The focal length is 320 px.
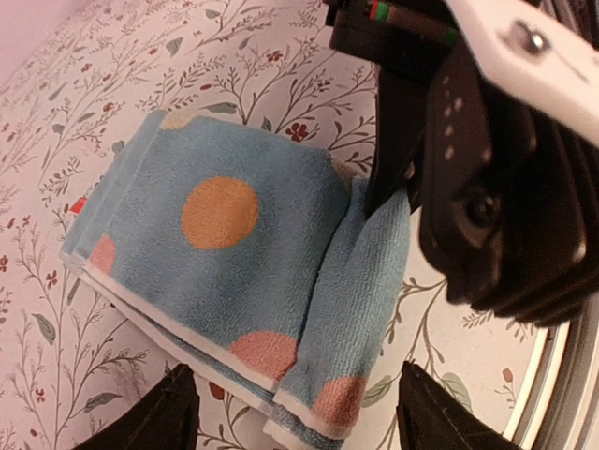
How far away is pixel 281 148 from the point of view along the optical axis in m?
0.188

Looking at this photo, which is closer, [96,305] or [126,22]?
[96,305]

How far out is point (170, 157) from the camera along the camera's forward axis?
7.70 inches

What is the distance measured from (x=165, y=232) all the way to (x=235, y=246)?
0.046 metres

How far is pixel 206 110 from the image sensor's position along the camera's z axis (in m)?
0.226

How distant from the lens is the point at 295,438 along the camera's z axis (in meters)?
0.115

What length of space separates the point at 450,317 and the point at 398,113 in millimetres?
110

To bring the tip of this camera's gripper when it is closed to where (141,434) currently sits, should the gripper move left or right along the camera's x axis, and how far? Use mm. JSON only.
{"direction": "left", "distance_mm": 35}

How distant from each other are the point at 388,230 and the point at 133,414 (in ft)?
0.383

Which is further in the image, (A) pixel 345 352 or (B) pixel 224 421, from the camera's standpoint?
(B) pixel 224 421

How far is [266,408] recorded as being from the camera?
5.36 inches

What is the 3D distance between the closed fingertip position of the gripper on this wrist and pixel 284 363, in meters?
0.048

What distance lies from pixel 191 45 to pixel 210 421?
30.8cm

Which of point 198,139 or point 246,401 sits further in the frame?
point 198,139

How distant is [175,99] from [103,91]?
101 millimetres

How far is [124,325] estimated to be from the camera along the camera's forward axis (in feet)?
0.549

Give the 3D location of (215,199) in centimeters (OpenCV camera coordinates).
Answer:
(-4.7, -1.2, 17.9)

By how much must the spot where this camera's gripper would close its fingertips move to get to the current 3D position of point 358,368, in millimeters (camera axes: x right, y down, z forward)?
(24, 6, 21)

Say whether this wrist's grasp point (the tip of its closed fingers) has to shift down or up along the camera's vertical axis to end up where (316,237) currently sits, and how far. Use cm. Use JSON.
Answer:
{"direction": "up", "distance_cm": 4.3}

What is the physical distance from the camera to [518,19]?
37 mm

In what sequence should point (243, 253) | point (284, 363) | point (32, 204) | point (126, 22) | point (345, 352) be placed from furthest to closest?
point (126, 22)
point (32, 204)
point (243, 253)
point (284, 363)
point (345, 352)

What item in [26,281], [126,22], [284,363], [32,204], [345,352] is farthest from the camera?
[126,22]

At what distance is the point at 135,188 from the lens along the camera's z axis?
0.192 meters

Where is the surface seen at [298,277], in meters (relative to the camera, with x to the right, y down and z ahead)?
(0.001, 0.028, 0.154)

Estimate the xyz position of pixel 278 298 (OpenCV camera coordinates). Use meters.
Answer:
(-0.009, 0.038, 0.152)

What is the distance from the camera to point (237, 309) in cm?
15.4

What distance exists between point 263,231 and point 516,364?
0.521 feet
